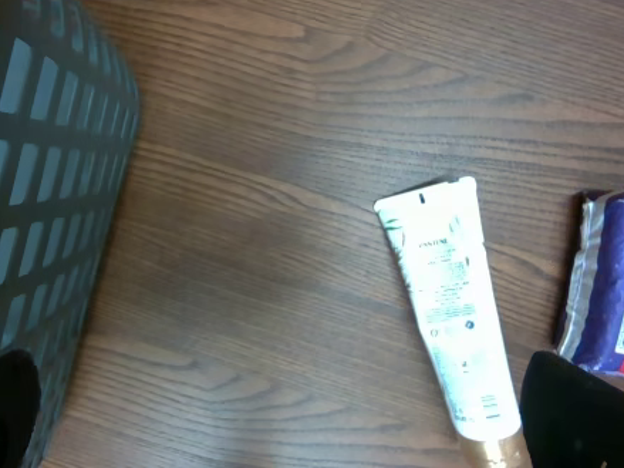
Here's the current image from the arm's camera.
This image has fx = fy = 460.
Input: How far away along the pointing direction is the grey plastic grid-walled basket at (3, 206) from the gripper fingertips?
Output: 9.2 centimetres ahead.
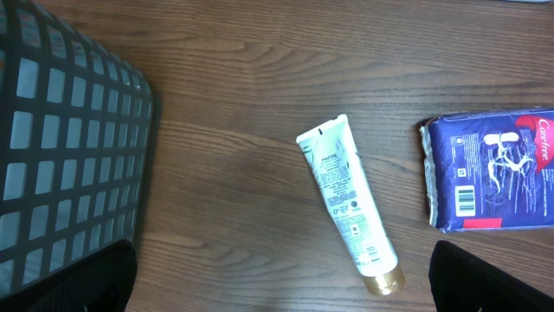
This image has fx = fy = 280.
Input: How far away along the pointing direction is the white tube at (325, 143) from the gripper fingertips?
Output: 24.9 centimetres ahead.
